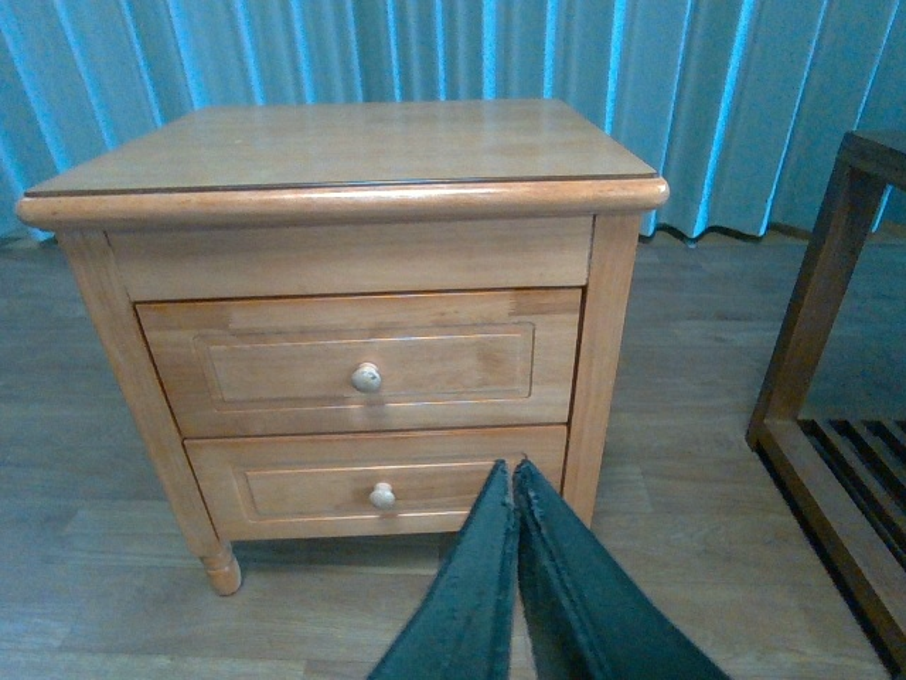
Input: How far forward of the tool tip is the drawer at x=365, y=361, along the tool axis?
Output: 0.345 meters from the fingertips.
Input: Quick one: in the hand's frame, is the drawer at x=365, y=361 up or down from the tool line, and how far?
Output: Move the gripper 0.189 meters down.
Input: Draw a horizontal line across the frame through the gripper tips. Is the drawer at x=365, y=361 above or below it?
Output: In the frame, the drawer at x=365, y=361 is above the gripper tips.
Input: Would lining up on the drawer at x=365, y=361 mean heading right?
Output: No
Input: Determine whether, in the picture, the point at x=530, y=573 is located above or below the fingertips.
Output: The point at x=530, y=573 appears below the fingertips in the picture.
